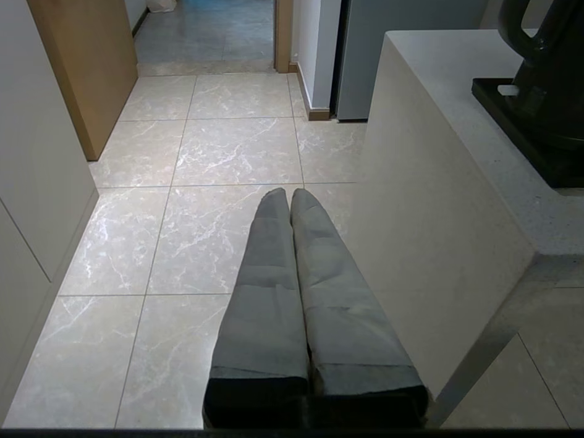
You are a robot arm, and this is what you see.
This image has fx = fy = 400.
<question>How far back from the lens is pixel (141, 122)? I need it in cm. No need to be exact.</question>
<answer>approx. 194 cm</answer>
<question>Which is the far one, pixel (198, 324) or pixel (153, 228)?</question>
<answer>pixel (153, 228)</answer>
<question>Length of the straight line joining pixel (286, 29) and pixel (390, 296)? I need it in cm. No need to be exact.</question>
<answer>approx. 189 cm</answer>
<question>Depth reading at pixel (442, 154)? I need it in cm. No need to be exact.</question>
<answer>approx. 52 cm</answer>
